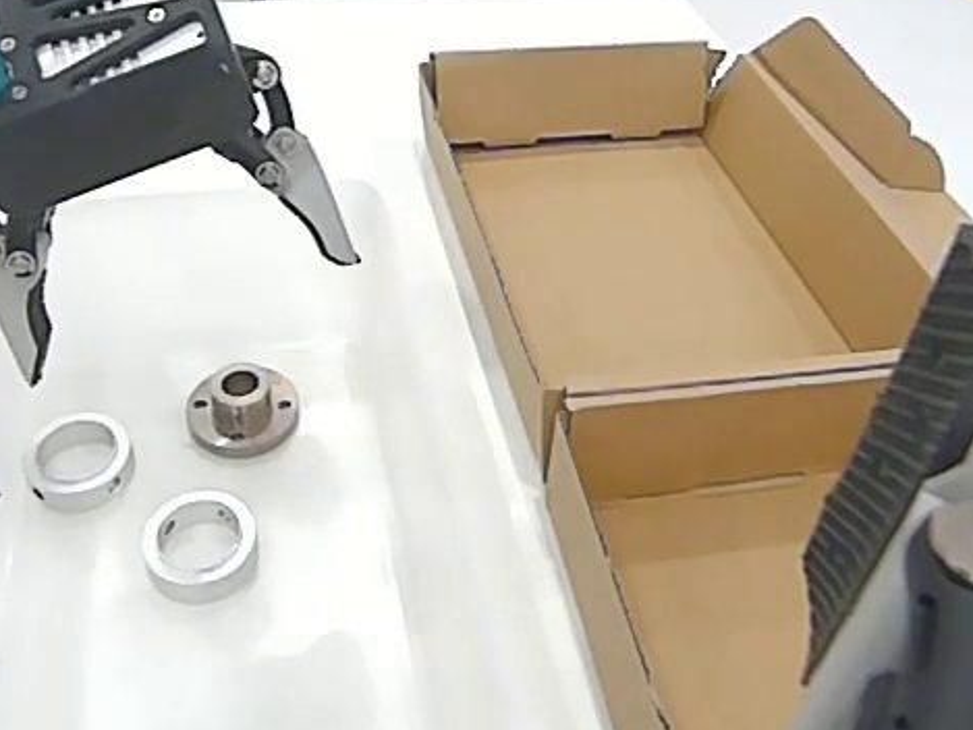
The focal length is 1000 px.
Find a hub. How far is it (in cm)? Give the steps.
Pixel: (245, 411)
Endpoints: (187, 411), (299, 411)
Size in pixels = 299 - 187 = 112 px
Actual size ≈ 5.6 cm
Depth = focal length * actual size / size in pixels = 1000 * 5.6 / 112 = 50.0 cm
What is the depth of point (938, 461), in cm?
8.5
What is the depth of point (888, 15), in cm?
252.0
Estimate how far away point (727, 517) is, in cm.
47.7
